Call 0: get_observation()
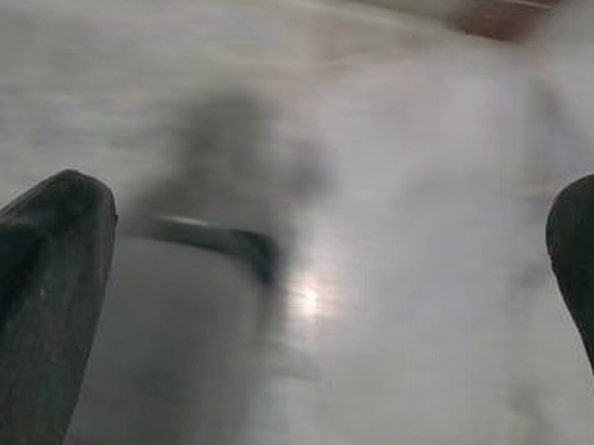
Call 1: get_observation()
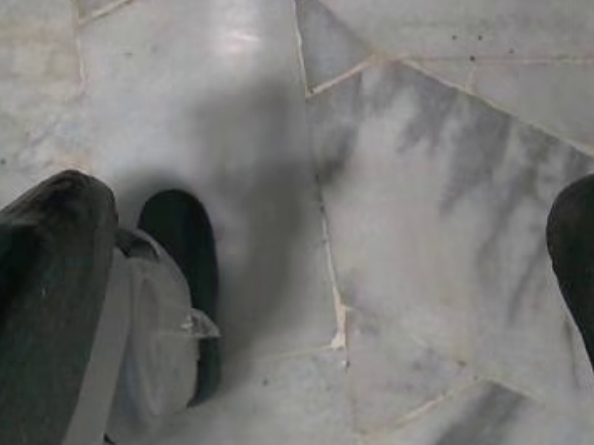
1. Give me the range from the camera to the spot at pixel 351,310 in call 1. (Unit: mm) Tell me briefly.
About 651 mm.
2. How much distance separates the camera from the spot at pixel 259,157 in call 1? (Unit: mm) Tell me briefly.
641 mm from the camera.
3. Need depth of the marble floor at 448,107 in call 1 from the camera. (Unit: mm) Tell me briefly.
About 650 mm from the camera.
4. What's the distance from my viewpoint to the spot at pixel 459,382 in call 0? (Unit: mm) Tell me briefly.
Estimated at 645 mm.
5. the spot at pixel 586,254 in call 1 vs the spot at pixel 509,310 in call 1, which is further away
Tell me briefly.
My answer is the spot at pixel 509,310 in call 1.
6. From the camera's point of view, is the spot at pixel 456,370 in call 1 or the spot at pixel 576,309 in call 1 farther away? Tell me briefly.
The spot at pixel 456,370 in call 1 sits farther back.
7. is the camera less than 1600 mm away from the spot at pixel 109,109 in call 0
Yes.
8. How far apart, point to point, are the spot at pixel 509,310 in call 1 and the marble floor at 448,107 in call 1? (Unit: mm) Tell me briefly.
That's roughly 203 mm.
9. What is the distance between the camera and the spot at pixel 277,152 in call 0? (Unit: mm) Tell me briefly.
Around 645 mm.
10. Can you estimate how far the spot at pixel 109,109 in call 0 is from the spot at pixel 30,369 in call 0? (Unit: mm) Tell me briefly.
Somewhere around 605 mm.
